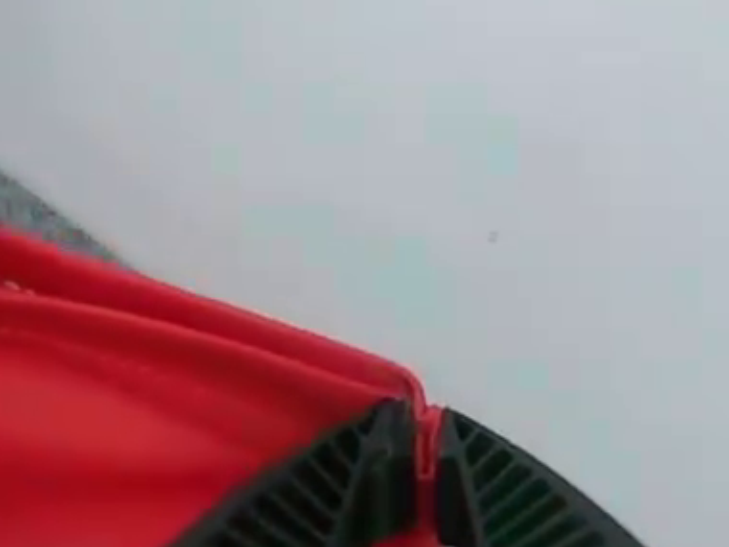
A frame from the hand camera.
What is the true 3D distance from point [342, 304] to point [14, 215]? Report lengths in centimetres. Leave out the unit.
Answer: 11.8
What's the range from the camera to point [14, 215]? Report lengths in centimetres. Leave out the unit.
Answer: 31.9
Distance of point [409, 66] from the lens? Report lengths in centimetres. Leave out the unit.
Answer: 29.7
